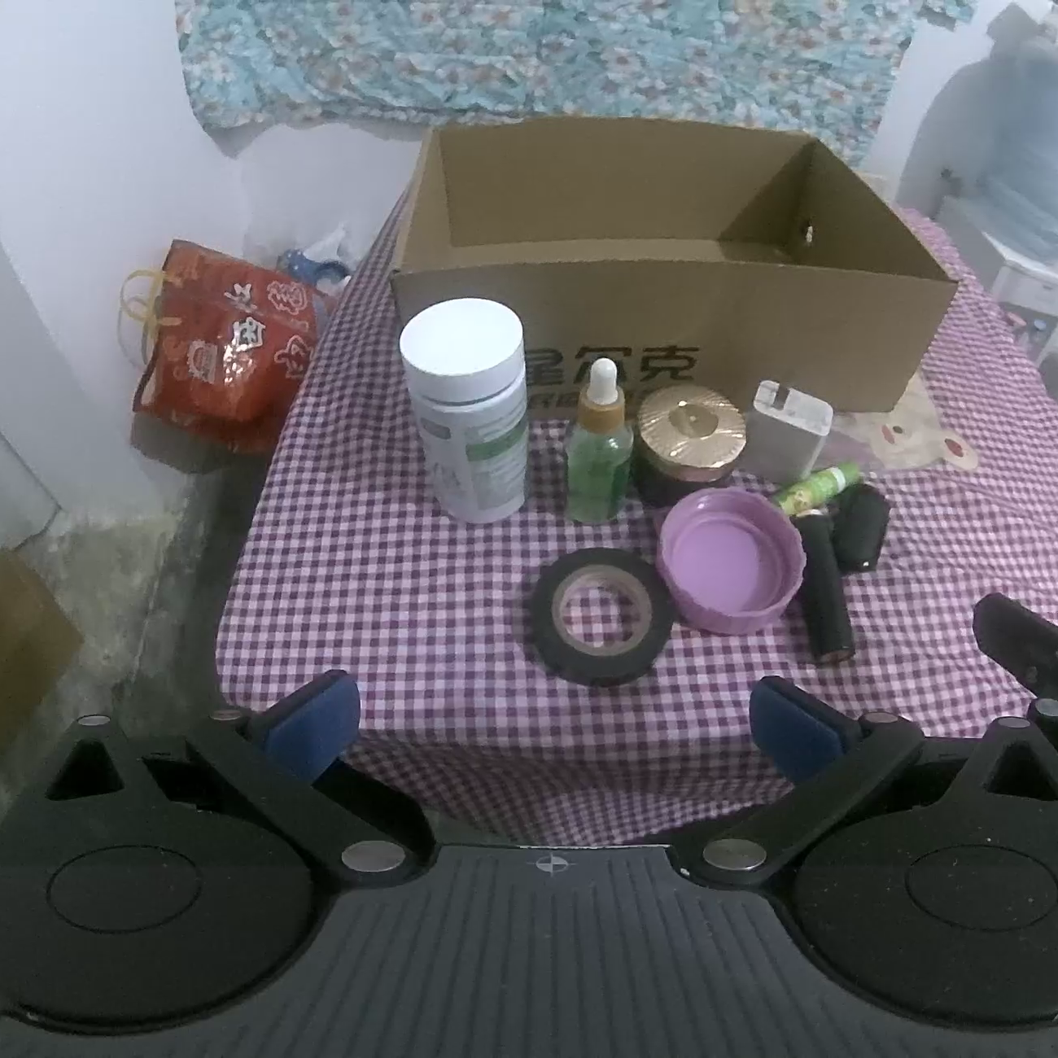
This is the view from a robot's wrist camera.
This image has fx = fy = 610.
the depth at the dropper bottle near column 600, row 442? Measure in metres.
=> 0.261m
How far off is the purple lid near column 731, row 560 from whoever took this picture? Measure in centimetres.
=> 29.4cm
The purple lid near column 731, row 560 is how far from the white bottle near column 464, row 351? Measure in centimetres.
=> 16.2cm
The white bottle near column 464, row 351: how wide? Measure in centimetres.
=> 4.6cm
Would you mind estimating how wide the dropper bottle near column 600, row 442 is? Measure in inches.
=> 1.2in
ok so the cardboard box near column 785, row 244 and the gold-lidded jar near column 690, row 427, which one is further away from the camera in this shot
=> the cardboard box
